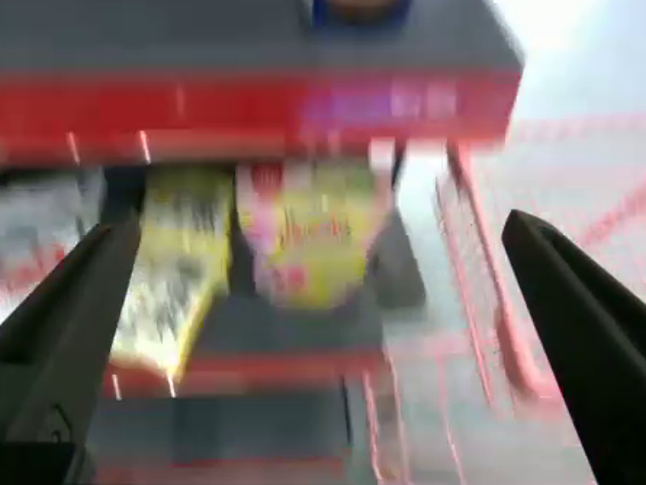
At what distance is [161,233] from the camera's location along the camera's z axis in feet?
2.099

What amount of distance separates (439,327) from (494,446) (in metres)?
0.296

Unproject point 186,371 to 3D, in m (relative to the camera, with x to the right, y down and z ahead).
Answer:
(-0.170, 0.160, 0.577)

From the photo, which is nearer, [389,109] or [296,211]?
[389,109]

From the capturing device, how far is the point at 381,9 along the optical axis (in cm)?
25.3

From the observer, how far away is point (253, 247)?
55.9 centimetres

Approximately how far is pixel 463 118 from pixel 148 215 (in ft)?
1.651

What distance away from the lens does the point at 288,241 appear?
1.797 ft

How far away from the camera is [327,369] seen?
62.2cm

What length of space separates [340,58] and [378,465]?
0.879 metres

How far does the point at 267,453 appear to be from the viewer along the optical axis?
910mm

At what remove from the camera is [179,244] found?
0.636 m

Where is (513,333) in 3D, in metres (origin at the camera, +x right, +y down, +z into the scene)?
(0.155, 0.075, 0.405)

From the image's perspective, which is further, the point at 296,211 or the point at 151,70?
the point at 296,211

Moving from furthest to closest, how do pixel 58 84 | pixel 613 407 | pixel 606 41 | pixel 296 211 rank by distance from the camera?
pixel 606 41
pixel 296 211
pixel 58 84
pixel 613 407

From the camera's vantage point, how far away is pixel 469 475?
1.012m

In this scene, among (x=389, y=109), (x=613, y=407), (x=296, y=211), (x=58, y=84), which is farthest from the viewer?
(x=296, y=211)

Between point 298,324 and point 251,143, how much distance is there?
39.8cm

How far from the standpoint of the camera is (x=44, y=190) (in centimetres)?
61.5

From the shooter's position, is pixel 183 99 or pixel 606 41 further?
pixel 606 41

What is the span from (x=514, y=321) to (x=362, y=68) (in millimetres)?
264

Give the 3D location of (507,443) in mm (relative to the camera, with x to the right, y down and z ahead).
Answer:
(393, 434, 1055)

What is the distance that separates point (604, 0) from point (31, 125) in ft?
8.004
